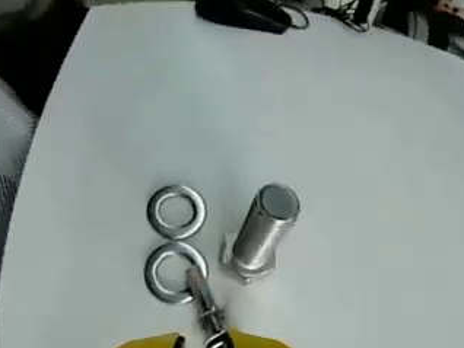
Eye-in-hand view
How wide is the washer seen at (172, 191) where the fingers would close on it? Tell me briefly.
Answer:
Approximately 1.4 inches.
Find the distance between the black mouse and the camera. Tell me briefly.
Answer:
About 11.7 inches.
